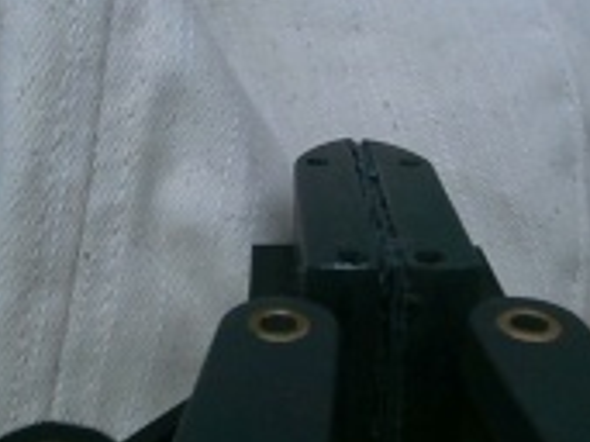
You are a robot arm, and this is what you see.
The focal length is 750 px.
What distance is point <422, 188> from the camera at?
9.7 centimeters.
how about point <153, 98>, is it farther than 22 centimeters from the camera
No.
Okay, point <584, 215> versus point <384, 423>: which one's closer to the camera?
Point <384, 423>.
What's the distance between point <298, 122> and point <153, 98>?
5.3 centimeters.
Depth order question: does point <298, 122> come after point <439, 322> going away from the camera?
Yes.
Along the viewing direction, how far away is point <443, 298>?
8.0 centimeters.
How distant is point <443, 298> from point <584, 215>?
7.7 centimeters.
How far is it from point <422, 188> over to point <439, 322>?
2.3 centimeters.
